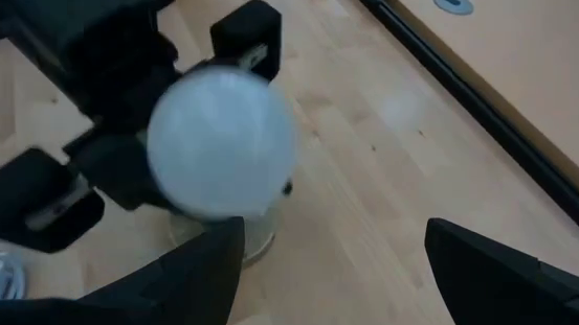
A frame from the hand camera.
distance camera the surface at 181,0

53.6 centimetres

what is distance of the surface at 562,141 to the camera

42.0 centimetres

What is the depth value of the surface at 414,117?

42.8 centimetres

